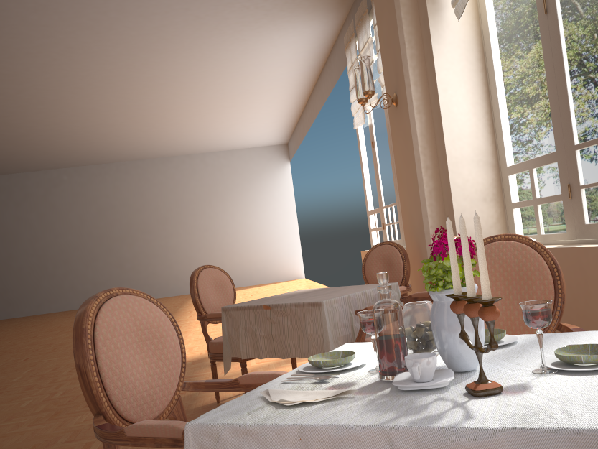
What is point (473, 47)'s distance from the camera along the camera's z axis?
13.9ft

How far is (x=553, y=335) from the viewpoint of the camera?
158cm

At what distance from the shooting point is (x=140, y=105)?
12177 mm

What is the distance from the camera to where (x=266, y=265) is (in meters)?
18.6

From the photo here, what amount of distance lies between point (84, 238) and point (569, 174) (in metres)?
16.6

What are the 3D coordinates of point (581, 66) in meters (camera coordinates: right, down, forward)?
(1.41, -0.78, 3.15)

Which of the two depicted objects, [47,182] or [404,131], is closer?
[404,131]

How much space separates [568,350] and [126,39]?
8.30 metres

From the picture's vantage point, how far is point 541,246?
2.12m

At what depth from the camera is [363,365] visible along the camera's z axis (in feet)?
4.98

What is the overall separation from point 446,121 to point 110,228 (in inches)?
606

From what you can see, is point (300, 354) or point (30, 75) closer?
point (300, 354)

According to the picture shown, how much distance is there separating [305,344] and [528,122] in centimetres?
186

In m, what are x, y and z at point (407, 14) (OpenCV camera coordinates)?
(0.75, -1.45, 4.40)

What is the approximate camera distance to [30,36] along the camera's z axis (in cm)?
810

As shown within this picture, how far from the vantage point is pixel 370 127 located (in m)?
7.73

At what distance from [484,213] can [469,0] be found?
1.42 m

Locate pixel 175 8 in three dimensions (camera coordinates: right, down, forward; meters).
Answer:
(-1.49, -2.59, 7.77)

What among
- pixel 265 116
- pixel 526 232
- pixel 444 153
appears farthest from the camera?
pixel 265 116

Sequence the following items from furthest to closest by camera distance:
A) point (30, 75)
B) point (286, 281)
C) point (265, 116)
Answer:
point (286, 281) → point (265, 116) → point (30, 75)

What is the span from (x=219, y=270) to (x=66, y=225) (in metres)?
14.9

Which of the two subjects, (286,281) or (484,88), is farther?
(286,281)

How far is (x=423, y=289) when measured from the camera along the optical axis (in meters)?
4.56
